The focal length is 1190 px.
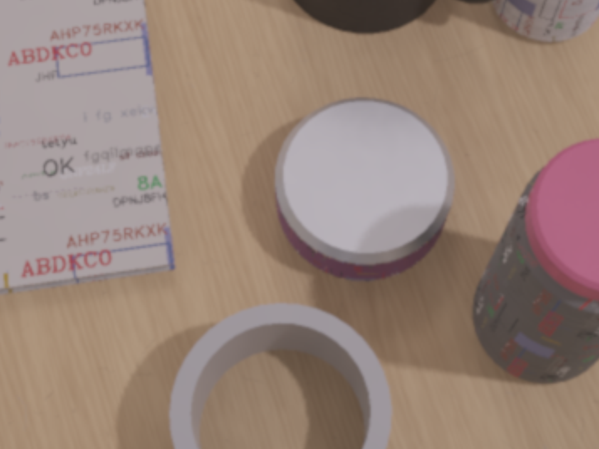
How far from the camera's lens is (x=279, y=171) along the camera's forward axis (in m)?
0.562

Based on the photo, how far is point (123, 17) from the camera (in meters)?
0.616

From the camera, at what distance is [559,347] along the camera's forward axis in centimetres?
49.3

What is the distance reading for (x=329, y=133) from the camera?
567 millimetres

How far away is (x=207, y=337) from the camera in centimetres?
52.0

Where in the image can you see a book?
[24,121]

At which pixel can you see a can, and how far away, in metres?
(363, 188), 0.557 metres

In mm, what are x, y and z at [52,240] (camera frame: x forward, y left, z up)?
(575, 118, -7)

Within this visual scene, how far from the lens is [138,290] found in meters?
0.577

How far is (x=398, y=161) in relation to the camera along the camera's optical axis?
22.11 inches

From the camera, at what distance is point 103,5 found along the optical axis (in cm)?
61.8
